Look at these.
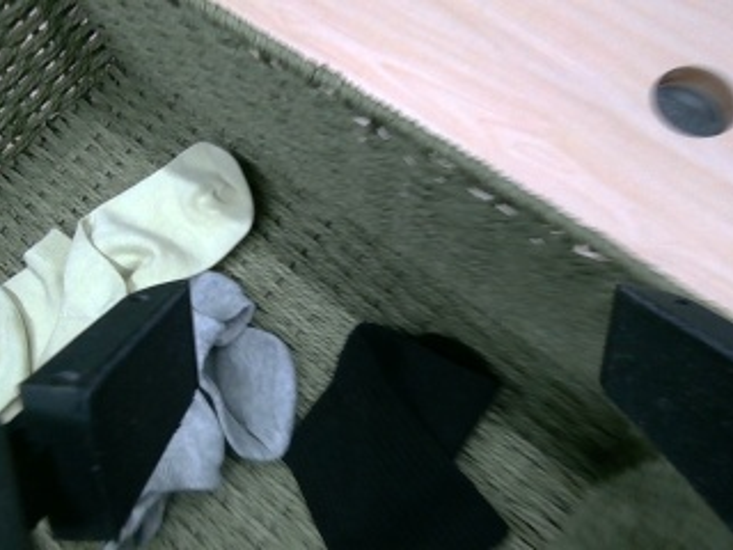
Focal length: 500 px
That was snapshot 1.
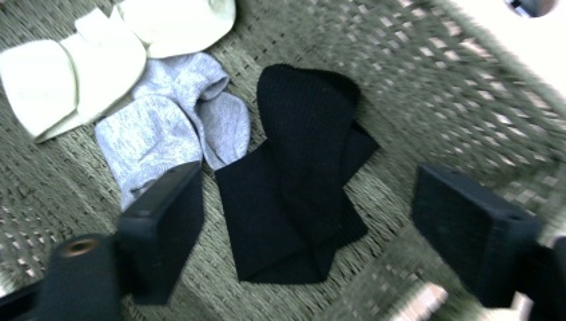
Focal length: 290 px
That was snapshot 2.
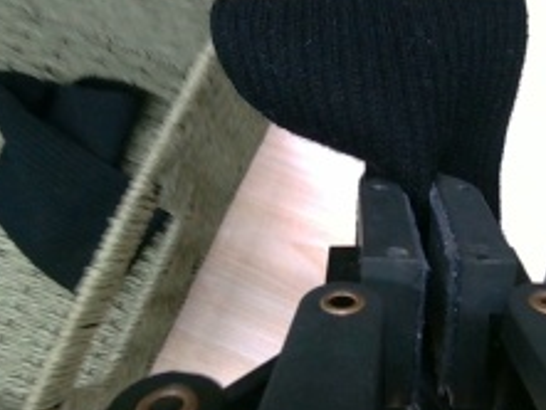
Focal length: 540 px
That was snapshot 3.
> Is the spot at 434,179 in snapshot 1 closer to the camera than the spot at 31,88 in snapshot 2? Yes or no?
yes
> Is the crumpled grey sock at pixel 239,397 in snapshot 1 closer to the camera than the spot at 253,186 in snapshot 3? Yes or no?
yes
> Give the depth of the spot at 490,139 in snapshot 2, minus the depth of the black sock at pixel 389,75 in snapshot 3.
67 mm
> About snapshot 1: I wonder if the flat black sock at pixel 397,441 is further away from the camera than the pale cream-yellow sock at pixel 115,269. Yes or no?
no
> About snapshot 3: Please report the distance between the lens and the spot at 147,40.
approximately 317 mm
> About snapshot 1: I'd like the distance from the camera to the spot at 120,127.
approximately 308 mm
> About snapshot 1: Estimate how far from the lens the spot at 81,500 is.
approximately 63 mm
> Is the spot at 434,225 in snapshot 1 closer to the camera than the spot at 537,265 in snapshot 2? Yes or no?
no
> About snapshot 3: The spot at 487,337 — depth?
approximately 76 mm
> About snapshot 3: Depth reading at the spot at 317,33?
approximately 101 mm
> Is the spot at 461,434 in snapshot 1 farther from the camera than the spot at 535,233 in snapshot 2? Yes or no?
yes
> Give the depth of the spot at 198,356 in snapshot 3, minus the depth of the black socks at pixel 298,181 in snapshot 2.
110 mm
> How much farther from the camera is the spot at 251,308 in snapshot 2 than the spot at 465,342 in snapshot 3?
147 mm
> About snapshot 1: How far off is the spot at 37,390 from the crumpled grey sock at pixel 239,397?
approximately 198 mm
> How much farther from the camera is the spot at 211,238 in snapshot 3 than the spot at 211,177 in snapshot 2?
84 mm
